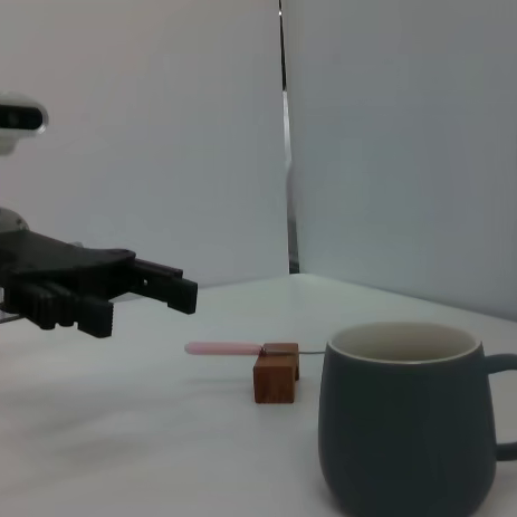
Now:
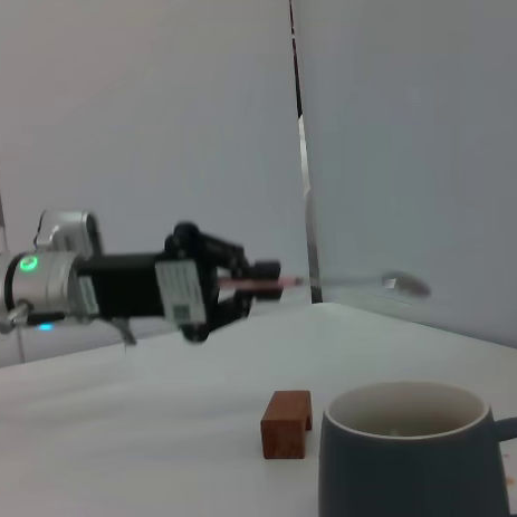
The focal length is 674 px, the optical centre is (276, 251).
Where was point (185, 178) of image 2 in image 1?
[171, 145]
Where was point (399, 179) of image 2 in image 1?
[381, 152]
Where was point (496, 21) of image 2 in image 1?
[482, 0]
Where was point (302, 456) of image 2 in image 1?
[291, 400]
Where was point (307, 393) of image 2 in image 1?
[296, 345]
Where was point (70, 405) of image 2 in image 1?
[60, 358]
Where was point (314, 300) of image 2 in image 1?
[292, 271]
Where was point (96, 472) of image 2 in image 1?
[93, 414]
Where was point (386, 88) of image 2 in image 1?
[372, 63]
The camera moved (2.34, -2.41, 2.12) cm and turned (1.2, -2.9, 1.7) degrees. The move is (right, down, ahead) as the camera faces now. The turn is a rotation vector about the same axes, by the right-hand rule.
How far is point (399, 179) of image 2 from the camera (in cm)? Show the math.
In image 1: (381, 152)
Lens distortion: small
Corrected for the turn = (381, 152) rotated by (-1.2, 2.9, -1.7) degrees = (413, 162)
Shift in y = 162 − 179 = -17 px
Pixels from centre = 162 − 251 = -89 px
Depth = (focal length × move down − pixels from centre × move ahead) ÷ shift = (674 × (-2.41) − (-89) × 2.12) ÷ (-17) = (-1624.34 − (-188.68)) ÷ (-17) = -1435.66 ÷ (-17) = 84.5 cm
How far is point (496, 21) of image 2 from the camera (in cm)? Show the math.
In image 1: (482, 0)
Lens distortion: small
Corrected for the turn = (482, 0) rotated by (-1.2, 2.9, -1.7) degrees = (511, 5)
Shift in y = 5 − 21 = -16 px
Pixels from centre = 5 − 251 = -246 px
Depth = (focal length × move down − pixels from centre × move ahead) ÷ shift = (674 × (-2.41) − (-246) × 2.12) ÷ (-16) = (-1624.34 − (-521.52)) ÷ (-16) = -1102.82 ÷ (-16) = 68.9 cm
